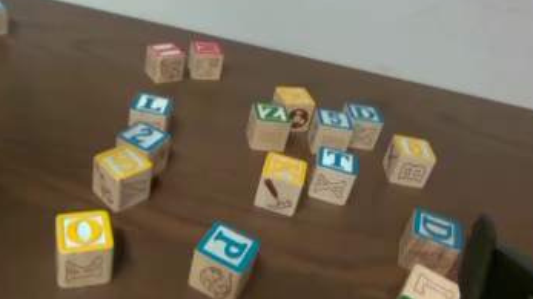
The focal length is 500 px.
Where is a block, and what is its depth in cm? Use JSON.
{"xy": [223, 258], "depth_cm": 27.8}
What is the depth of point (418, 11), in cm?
56.6
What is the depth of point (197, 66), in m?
0.513
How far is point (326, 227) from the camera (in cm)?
36.0
